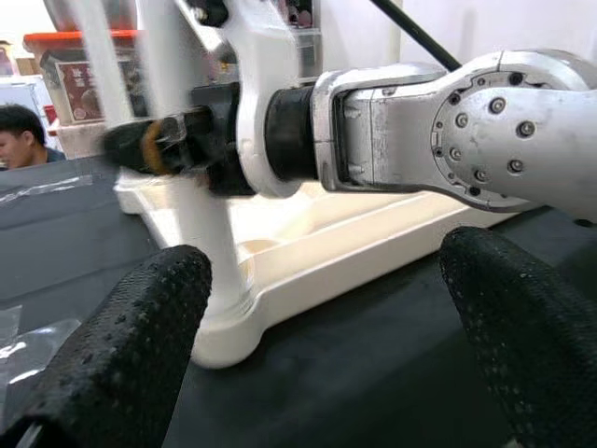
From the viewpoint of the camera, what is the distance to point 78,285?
0.359 metres

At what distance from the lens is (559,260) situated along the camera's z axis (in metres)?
0.337

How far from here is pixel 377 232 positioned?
12.33 inches

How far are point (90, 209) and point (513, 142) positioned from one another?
0.550m

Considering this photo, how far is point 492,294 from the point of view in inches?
3.12

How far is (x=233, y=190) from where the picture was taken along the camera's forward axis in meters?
0.196

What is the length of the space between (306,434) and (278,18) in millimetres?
219

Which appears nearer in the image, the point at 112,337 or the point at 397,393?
the point at 112,337

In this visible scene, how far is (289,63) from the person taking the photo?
0.605ft

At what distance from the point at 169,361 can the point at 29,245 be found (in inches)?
18.74

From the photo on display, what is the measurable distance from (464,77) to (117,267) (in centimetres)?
36.3

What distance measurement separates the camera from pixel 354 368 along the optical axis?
9.70 inches

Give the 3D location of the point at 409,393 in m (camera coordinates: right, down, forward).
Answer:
(0.066, 0.104, 0.228)

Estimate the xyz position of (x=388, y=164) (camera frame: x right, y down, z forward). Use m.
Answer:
(0.037, -0.024, 0.160)

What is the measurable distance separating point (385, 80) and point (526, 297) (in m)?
0.110

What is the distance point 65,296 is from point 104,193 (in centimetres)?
28.4

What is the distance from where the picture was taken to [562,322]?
0.209 ft

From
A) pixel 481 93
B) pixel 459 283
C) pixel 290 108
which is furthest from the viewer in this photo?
pixel 290 108

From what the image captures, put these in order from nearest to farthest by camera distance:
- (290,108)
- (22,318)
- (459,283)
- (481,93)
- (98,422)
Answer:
(98,422) < (459,283) < (481,93) < (290,108) < (22,318)

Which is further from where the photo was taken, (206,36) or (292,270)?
(292,270)

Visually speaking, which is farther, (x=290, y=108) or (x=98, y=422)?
(x=290, y=108)

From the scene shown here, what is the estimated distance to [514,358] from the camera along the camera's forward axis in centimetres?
7.2

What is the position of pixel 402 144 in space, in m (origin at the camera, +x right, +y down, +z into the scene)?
(0.042, -0.032, 0.155)
